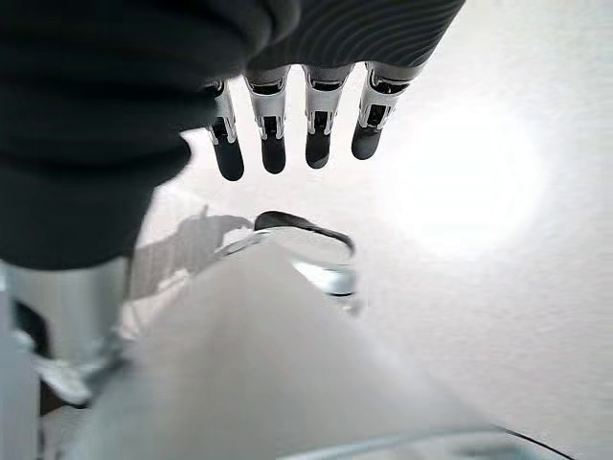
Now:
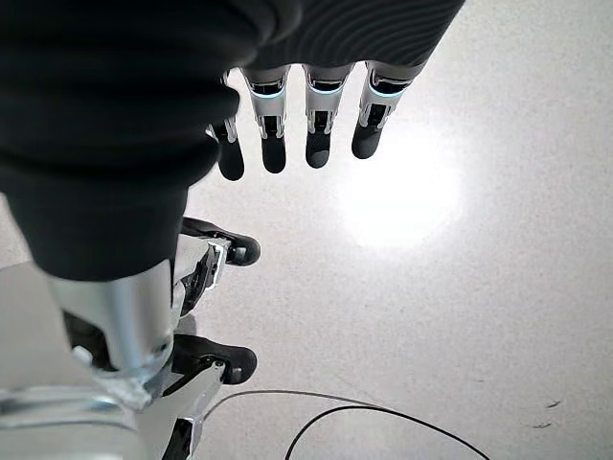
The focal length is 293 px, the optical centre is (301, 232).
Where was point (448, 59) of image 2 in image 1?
[580, 31]
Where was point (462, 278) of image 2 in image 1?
[589, 284]
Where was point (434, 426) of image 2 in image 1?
[545, 444]
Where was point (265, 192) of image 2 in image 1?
[362, 185]
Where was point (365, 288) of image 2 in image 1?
[471, 291]
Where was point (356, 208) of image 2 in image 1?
[463, 202]
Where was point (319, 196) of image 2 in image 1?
[421, 190]
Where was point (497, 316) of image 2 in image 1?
out of view
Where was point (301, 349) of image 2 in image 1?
[396, 350]
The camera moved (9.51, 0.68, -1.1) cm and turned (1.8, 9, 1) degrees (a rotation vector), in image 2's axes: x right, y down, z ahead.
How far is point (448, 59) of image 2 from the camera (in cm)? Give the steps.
Same point in image 1: (580, 31)
Lens distortion: too large to triangulate
Estimated depth ≈ 56.3 cm
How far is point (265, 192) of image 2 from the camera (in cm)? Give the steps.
Same point in image 1: (362, 185)
Lens distortion: small
With the camera's turn undone = (362, 185) rotated by (-1.8, -9, -1) degrees = (314, 195)
Shift in x = 314 − 265 = 49 px
Pixels from centre = 314 − 301 = 13 px
Depth = (focal length × move right − pixels from centre × move ahead) / shift = (293 × 9.51 − 13 × (-1.1)) / 49 = (2786.43 − (-14.3)) / 49 = 2800.73 / 49 = 57.2 cm
